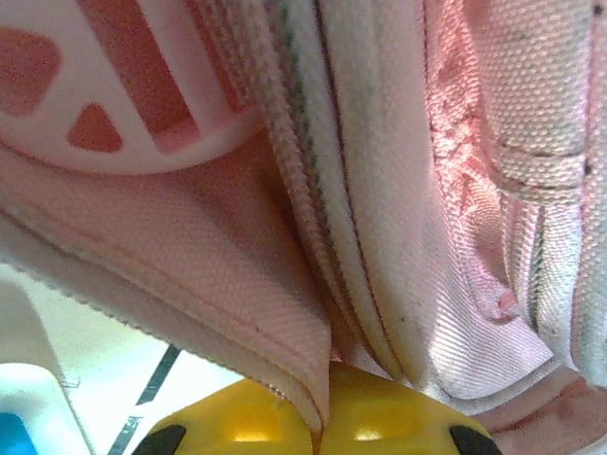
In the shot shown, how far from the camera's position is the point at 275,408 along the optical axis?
70mm

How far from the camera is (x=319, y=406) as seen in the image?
67 millimetres

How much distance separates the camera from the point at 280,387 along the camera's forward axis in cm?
6.5

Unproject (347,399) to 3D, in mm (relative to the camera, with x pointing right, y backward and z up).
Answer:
(8, -72, -31)

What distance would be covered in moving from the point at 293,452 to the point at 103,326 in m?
0.06

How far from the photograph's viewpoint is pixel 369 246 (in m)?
0.07

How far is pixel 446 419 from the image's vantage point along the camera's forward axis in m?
0.07

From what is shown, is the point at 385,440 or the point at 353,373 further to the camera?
the point at 353,373

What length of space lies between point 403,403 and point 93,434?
2.90 inches

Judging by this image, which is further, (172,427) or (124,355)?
(124,355)

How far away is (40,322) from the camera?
0.08 meters

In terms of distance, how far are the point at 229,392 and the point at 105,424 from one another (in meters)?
0.04

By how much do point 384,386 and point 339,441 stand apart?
18mm

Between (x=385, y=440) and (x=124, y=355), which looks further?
(x=124, y=355)

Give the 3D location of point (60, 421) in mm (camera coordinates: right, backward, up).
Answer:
(-53, -88, -43)

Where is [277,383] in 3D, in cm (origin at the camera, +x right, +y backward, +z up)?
(-0.4, -6.5, -2.5)

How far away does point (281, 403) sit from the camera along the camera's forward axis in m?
0.07

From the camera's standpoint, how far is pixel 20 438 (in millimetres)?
82

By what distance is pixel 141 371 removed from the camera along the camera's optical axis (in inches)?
3.88

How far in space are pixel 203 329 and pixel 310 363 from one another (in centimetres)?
2.0
